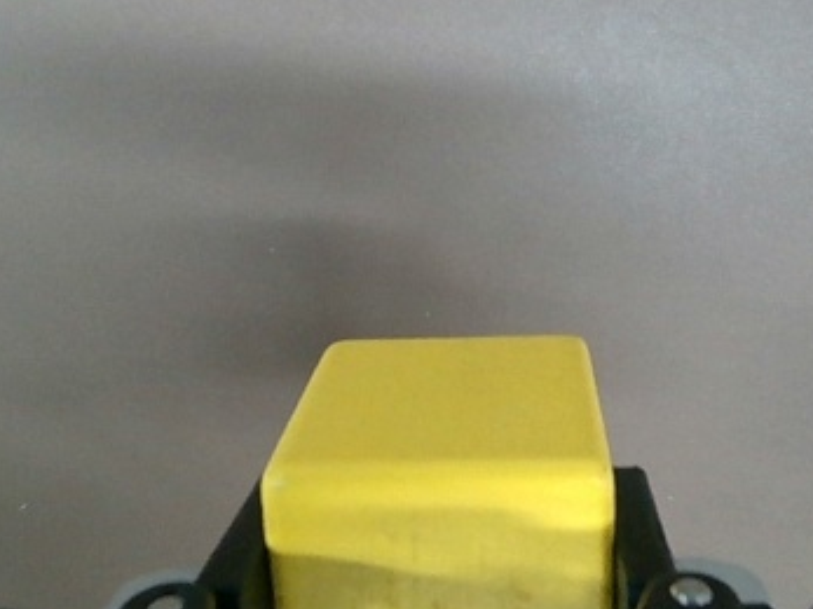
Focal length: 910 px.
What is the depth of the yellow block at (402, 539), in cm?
13.3
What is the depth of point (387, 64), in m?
0.324
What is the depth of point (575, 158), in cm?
32.8
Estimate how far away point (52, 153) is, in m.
0.327
